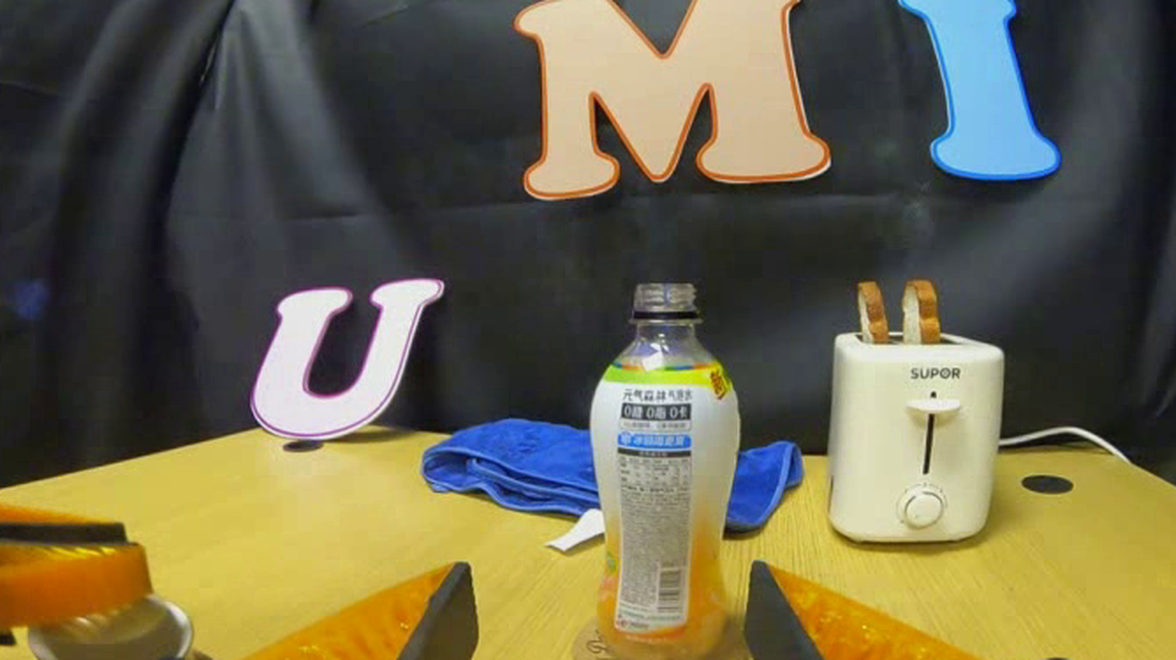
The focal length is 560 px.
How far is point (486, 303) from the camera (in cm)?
73.9
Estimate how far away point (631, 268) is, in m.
0.686
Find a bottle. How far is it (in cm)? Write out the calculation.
Position in the image: (664, 405)
Edges: (597, 478), (731, 478)
Size in the image = 731 - 597 = 134 px
Physical size ~ 5.8 cm
Depth = focal length * physical size / size in the image = 560 * 5.8 / 134 = 24.2 cm
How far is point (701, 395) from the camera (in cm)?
22.7
